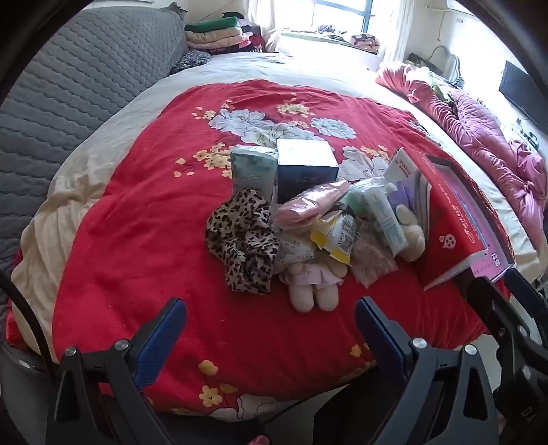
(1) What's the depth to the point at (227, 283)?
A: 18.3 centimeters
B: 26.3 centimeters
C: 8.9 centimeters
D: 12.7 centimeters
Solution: A
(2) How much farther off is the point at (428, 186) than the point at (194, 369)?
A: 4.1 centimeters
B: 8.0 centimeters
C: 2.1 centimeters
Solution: A
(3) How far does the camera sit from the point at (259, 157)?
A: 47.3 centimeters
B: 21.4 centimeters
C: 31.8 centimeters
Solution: B
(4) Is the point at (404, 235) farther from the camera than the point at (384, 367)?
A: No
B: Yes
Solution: B
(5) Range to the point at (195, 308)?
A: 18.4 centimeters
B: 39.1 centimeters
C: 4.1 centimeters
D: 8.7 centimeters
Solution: A
